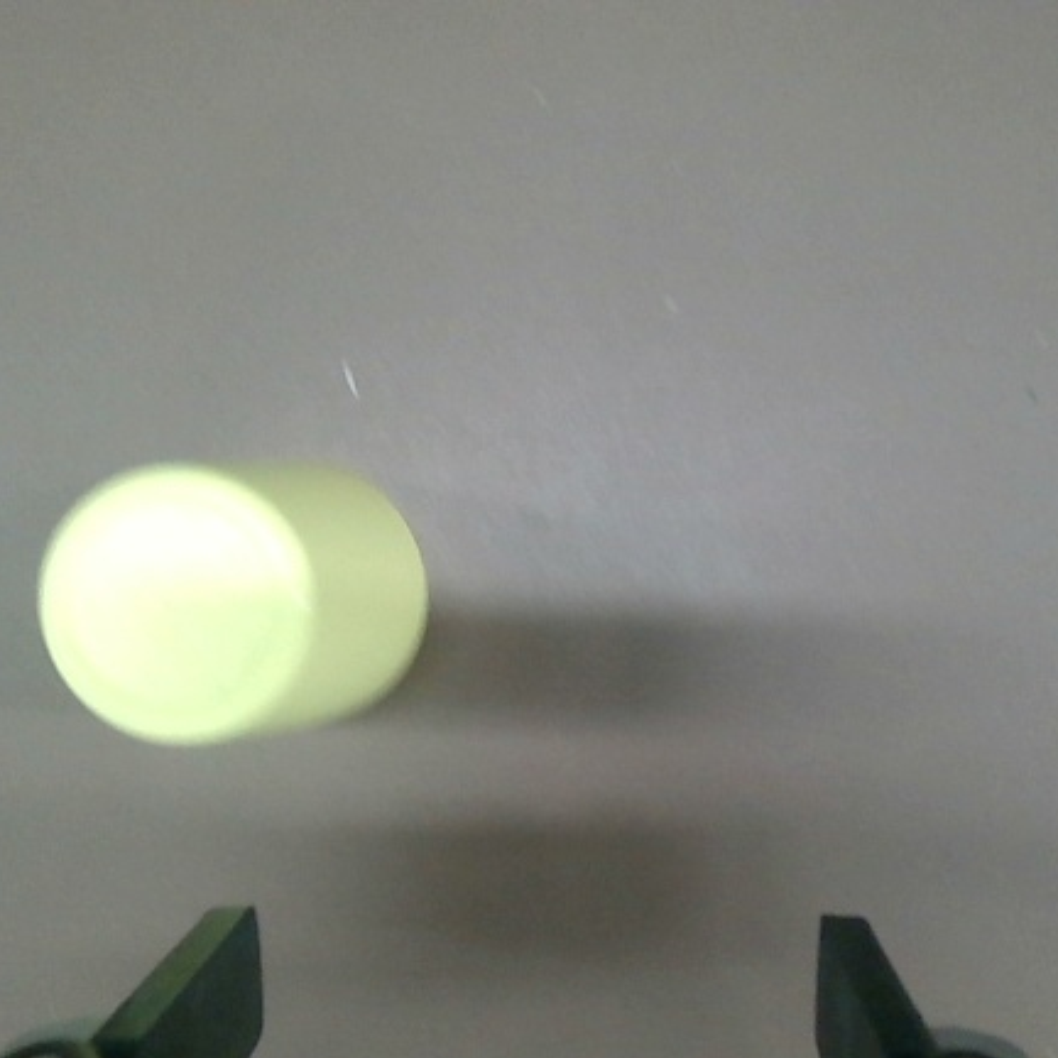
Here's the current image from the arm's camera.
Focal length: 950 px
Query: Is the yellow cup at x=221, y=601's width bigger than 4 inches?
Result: no
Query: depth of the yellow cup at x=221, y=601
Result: about 7.4 inches
